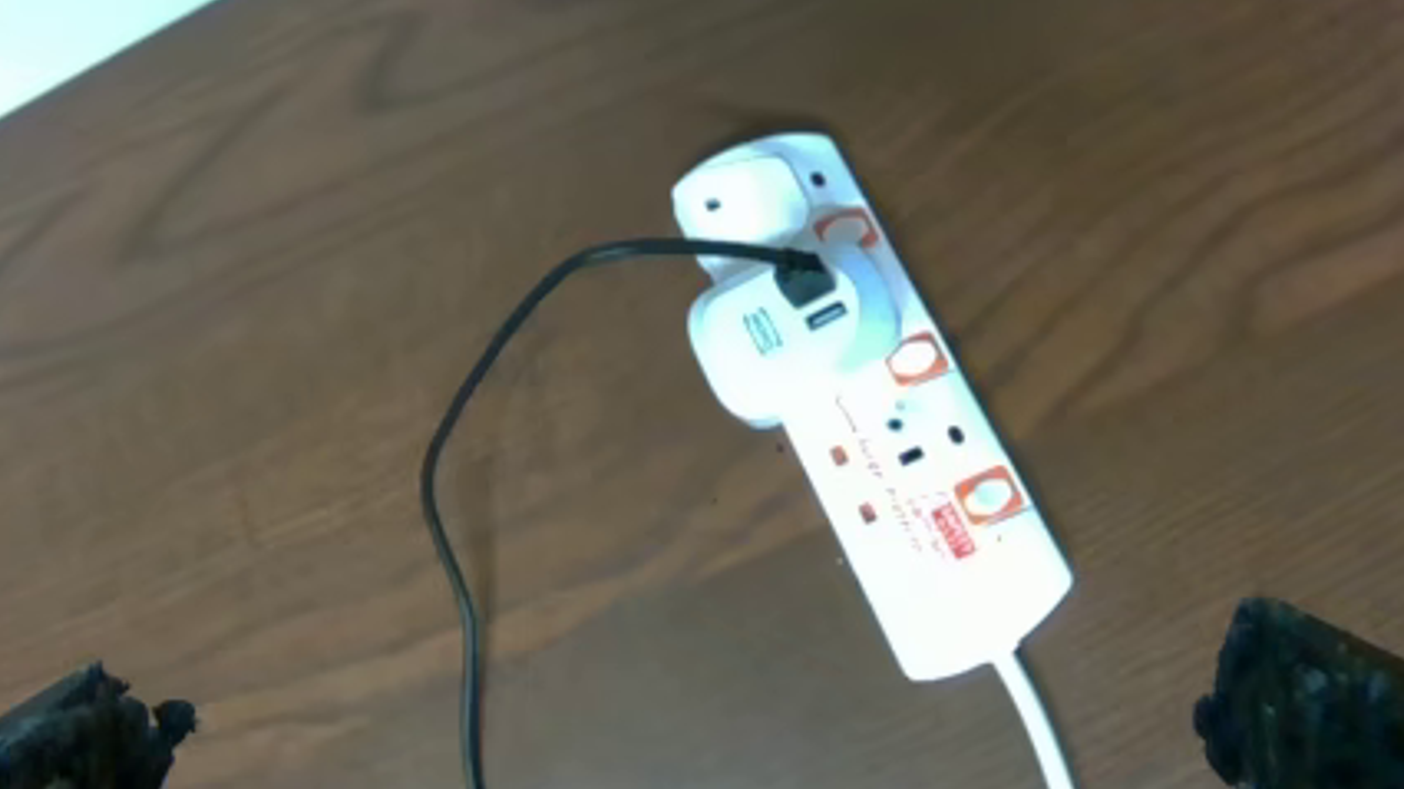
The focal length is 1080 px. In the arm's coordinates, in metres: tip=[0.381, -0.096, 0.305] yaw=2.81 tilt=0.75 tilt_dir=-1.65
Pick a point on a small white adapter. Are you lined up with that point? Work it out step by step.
Small white adapter: at (824, 351)
Where the gripper would land if lowered vertically: (837, 686)
Error right in the picture ≈ 0.004 m
Error up in the picture ≈ 0.108 m
Picture right, in the arm's axes = (cos(yaw), sin(yaw)) = (cos(2.81), sin(2.81)) = (-0.946, 0.326)
Picture up, in the arm's axes = (-sin(yaw), cos(yaw)) = (-0.326, -0.946)
Move = error right × picture right + error up × picture up = 0.004 × (-0.946, 0.326) + 0.108 × (-0.326, -0.946) = (-0.039, -0.101) m
New position = tip + move = (0.381, -0.096) + (-0.039, -0.101) = (0.342, -0.197) m
Distance to move = √((-0.039)² + (-0.101)²) = 0.108 m
Lined up (within 0.02 m)? 0.108 ≥ 0.02, so no
